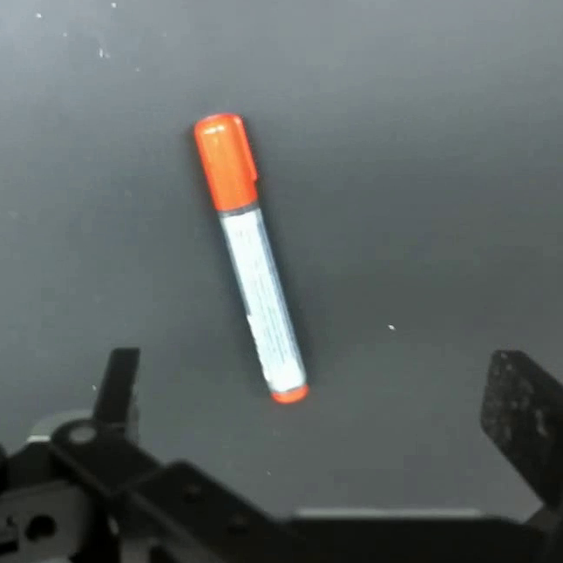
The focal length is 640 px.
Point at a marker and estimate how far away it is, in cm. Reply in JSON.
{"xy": [219, 130], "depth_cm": 25.1}
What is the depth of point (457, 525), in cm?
9.5
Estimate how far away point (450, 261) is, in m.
0.285
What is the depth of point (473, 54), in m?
0.255
